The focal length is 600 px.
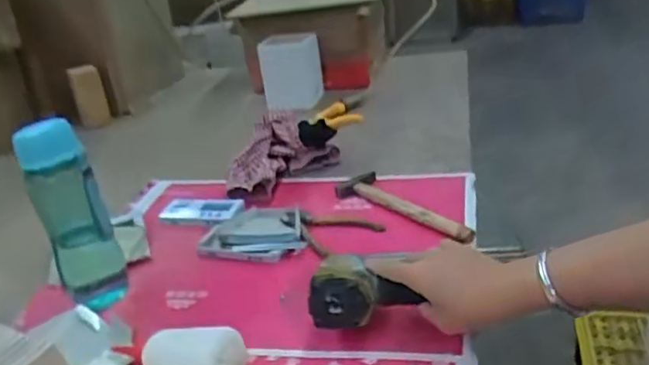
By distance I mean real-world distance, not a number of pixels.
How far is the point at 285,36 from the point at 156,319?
0.751m

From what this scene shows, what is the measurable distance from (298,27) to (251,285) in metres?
0.717

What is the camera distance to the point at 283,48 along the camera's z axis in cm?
129.9

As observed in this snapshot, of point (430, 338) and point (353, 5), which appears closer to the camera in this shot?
point (430, 338)

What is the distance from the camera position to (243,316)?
72.9 cm

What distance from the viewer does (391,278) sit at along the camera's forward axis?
0.609 metres

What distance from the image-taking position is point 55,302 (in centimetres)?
80.7

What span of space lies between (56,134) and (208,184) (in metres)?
0.387

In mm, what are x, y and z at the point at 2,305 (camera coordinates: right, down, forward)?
(-473, 181, 886)

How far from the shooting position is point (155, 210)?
953 millimetres

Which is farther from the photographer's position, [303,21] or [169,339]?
[303,21]

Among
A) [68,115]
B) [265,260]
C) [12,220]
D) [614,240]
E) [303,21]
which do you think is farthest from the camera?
[68,115]

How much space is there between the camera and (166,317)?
2.385 ft

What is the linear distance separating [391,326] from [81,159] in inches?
15.50

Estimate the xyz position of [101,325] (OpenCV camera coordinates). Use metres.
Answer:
(-0.265, 0.171, 0.718)

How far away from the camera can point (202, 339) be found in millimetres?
593

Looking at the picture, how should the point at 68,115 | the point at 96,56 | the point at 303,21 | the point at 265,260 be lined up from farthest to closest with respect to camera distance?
the point at 96,56 > the point at 68,115 > the point at 303,21 > the point at 265,260

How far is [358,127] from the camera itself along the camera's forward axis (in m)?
1.221

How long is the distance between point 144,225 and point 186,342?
0.369 m

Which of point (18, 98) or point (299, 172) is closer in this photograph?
point (299, 172)

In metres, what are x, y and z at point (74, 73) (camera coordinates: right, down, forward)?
(-0.564, -0.247, 1.359)

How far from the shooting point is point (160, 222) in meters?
0.912

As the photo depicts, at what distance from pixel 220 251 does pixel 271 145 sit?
0.300 m
